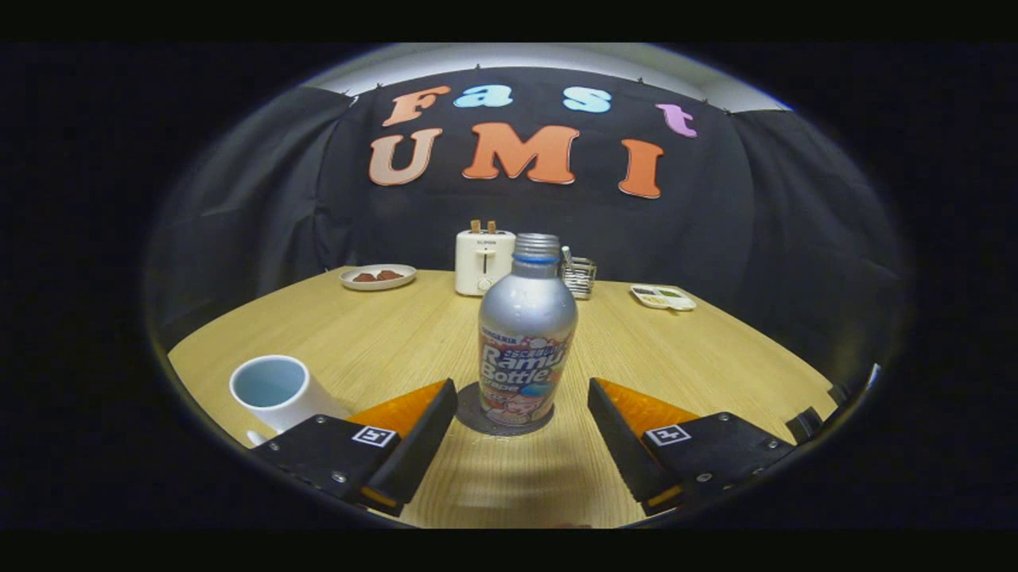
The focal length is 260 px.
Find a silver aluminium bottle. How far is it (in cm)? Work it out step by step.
Position in the image: (528, 334)
Edge pixels: (479, 330), (574, 331)
Size in pixels = √((574 − 479)² + (331 − 330)²) = 95 px
Physical size ≈ 5.7 cm
Depth = focal length × physical size ÷ size in pixels = 260 × 5.7 ÷ 95 = 15.6 cm
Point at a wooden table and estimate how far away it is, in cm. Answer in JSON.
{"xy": [676, 357], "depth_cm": 31.1}
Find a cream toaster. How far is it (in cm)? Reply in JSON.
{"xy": [483, 262], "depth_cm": 49.4}
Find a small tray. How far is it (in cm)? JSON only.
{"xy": [662, 298], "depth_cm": 53.0}
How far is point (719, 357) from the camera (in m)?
0.300
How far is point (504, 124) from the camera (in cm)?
59.0
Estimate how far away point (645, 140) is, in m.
0.574
